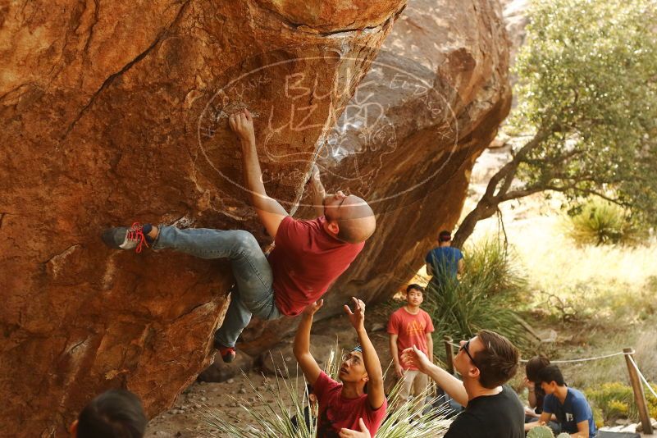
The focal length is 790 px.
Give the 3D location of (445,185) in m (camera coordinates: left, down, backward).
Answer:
(-1.53, -0.43, -10.36)

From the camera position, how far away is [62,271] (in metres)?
4.55

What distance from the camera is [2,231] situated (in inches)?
169

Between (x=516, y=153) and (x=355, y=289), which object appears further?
(x=516, y=153)

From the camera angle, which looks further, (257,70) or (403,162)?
(403,162)

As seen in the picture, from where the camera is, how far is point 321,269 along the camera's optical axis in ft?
14.8

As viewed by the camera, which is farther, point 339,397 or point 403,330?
point 403,330

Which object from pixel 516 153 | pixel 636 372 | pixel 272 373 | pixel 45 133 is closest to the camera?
pixel 45 133

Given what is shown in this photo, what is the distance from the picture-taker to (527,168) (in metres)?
12.7

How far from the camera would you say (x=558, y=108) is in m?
11.8

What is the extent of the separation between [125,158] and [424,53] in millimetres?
4349

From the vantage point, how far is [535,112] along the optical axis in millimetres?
12141

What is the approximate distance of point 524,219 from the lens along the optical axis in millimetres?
19312

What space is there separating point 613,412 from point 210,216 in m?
5.40

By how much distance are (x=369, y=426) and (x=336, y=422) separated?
0.21 metres

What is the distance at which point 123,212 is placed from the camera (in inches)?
178

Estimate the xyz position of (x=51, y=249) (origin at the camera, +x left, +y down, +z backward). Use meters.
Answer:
(1.56, 0.17, -4.47)

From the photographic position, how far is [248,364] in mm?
9523

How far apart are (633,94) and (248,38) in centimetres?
854

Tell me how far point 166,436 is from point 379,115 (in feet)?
12.1

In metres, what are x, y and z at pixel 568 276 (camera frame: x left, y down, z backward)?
(-4.20, 1.00, -13.92)

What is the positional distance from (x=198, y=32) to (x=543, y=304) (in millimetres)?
9792

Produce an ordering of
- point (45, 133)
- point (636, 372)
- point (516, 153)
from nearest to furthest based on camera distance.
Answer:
1. point (45, 133)
2. point (636, 372)
3. point (516, 153)
